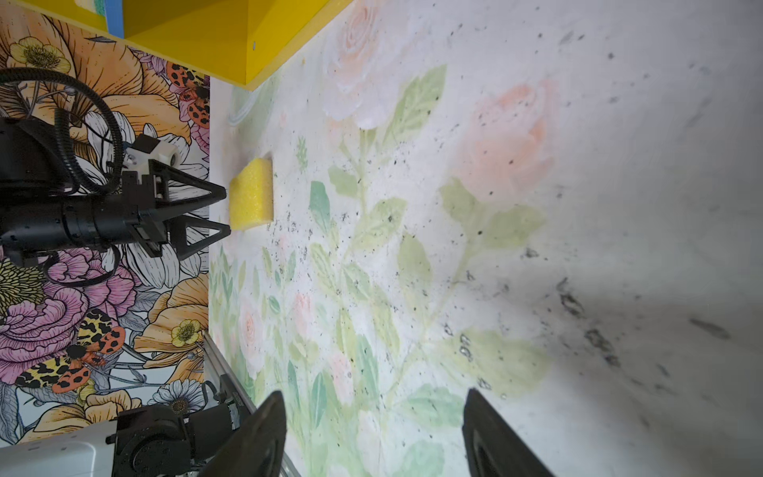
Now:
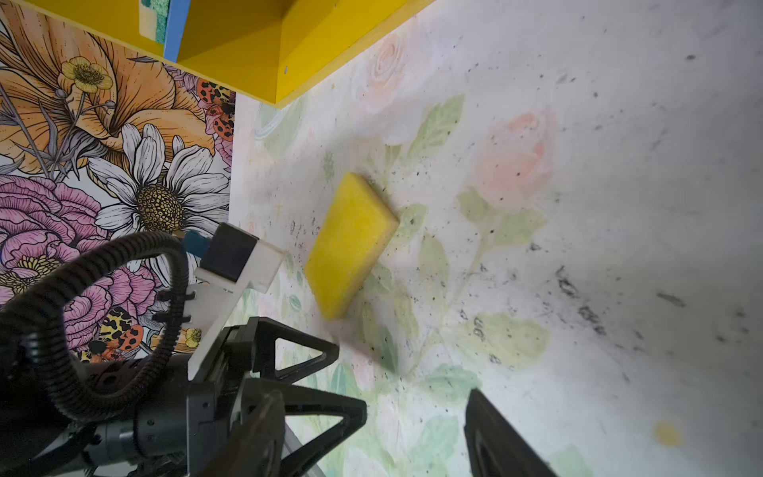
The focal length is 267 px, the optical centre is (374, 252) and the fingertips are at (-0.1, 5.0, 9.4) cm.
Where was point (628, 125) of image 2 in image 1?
[654, 95]
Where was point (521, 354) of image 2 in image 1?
[514, 381]
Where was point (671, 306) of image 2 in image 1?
[708, 337]
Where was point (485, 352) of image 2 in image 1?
[472, 375]
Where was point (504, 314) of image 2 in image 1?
[495, 332]
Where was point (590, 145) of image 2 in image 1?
[602, 124]
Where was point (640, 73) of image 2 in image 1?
[674, 23]
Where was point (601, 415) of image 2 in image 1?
[613, 464]
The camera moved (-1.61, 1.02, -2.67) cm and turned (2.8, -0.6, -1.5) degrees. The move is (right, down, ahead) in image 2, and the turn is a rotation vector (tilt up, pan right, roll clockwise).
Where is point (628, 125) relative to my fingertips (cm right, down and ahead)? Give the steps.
Same point in image 1: (654, 95)
Lens distortion: small
With the camera's turn undone = (654, 95) rotated by (-2.8, 0.6, 1.5) degrees = (656, 118)
Shift in x = 656 - 628 = 28 px
Pixels from centre = 656 - 374 = 282 px
Depth = (focal length × move right - pixels from centre × move ahead) / shift = (267 × (-1.61) - 282 × (-2.67)) / 28 = (-429.87 - (-752.94)) / 28 = 323.07 / 28 = 11.5 cm
Right of the camera ≈ 11.0 cm
Down from the camera ≈ -5.2 cm
Offset = (right, down, depth) - fingertips = (11.0, -5.2, 11.5) - (-0.1, 5.0, 9.4) = (11.1, -10.2, 2.1) cm
Between the fingers? no
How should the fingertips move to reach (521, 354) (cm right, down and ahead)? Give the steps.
Same point in image 1: (514, 381)
Lens distortion: small
With the camera's turn undone = (514, 381) rotated by (-2.8, 0.6, 1.5) degrees = (518, 402)
Shift in y = 402 - 354 = 48 px
Pixels from centre = 402 - 252 = 150 px
Depth = (focal length × move down - pixels from centre × move ahead) / shift = (267 × 1.02 - 150 × (-2.67)) / 48 = (272.34 - (-400.5)) / 48 = 672.84 / 48 = 14.0 cm
Right of the camera ≈ 7.7 cm
Down from the camera ≈ 5.0 cm
Offset = (right, down, depth) - fingertips = (7.7, 5.0, 14.0) - (-0.1, 5.0, 9.4) = (7.8, 0.0, 4.6) cm
Between the fingers? no
